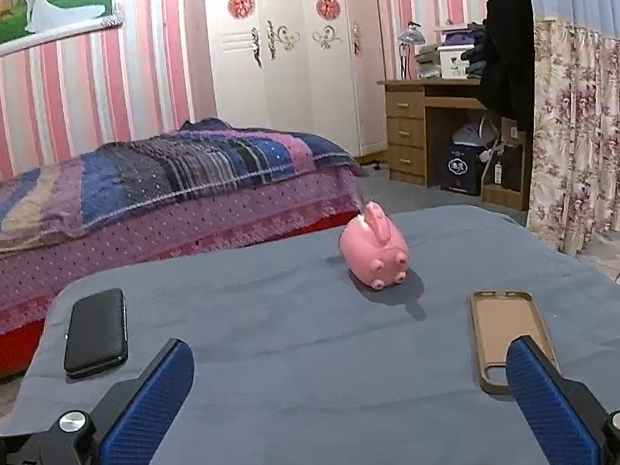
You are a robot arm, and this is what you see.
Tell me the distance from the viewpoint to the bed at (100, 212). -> Approximately 100.1 centimetres.
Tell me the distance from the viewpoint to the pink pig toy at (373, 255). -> Approximately 43.7 centimetres.
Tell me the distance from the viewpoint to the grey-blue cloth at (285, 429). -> Approximately 27.2 centimetres.
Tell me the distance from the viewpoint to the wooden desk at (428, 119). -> Approximately 241.3 centimetres.
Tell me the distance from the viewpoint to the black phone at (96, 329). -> Approximately 37.3 centimetres.
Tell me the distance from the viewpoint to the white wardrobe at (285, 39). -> Approximately 259.8 centimetres.
